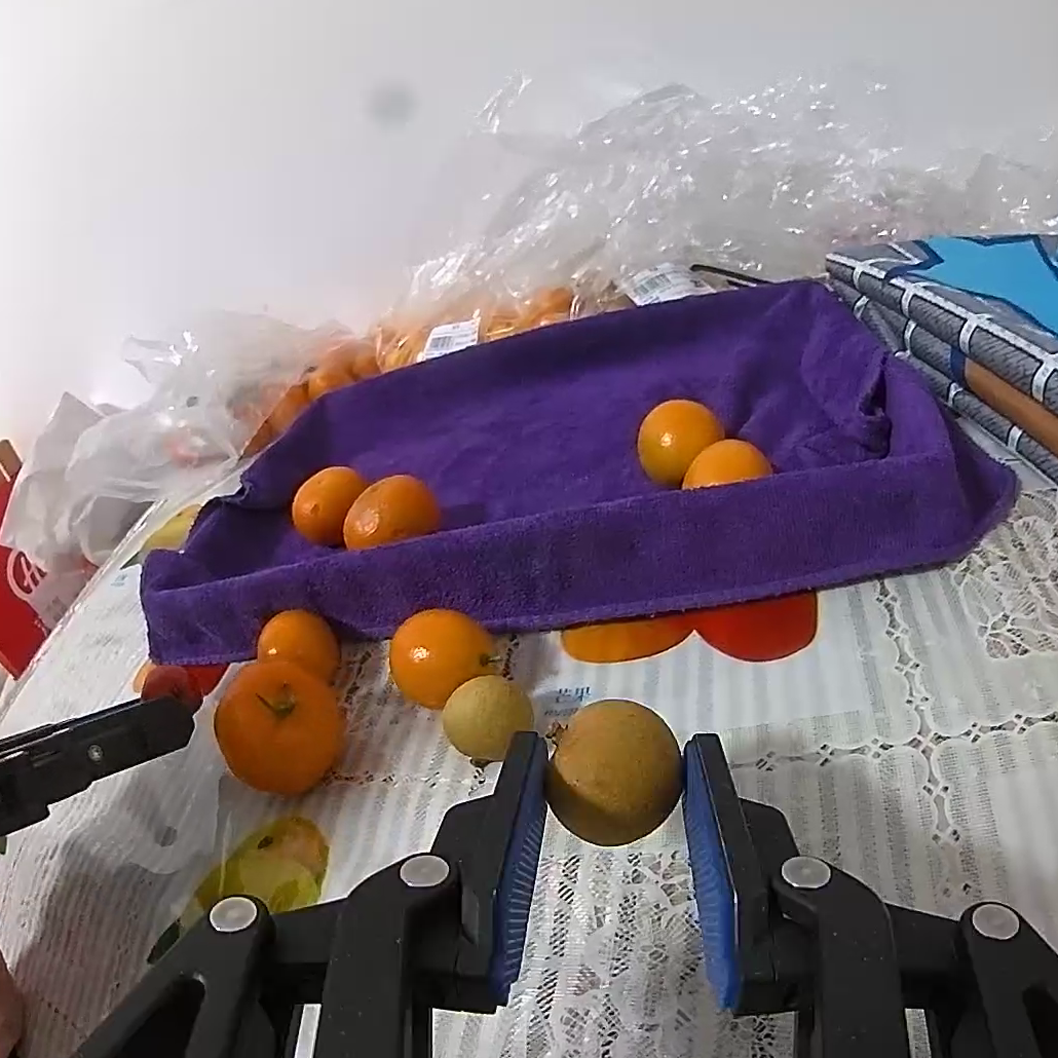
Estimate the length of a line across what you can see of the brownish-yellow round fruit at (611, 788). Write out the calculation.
Actual size ≈ 2.7 cm
Opposite edges: (593, 843), (639, 705)
Size in the image = √((639 - 593)² + (843 - 705)²) = 145 px
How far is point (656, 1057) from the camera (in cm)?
10.3
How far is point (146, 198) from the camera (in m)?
0.423
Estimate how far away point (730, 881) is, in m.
0.077
